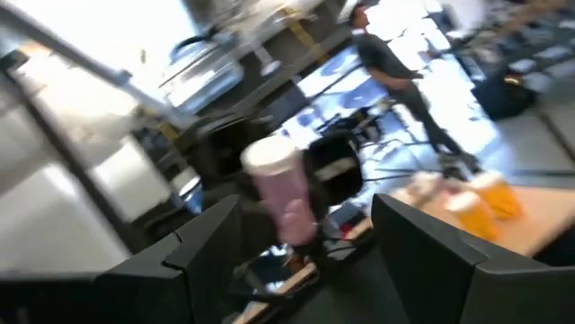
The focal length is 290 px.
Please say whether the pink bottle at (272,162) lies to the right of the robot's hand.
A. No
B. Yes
A
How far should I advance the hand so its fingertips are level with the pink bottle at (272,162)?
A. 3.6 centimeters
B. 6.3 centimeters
A
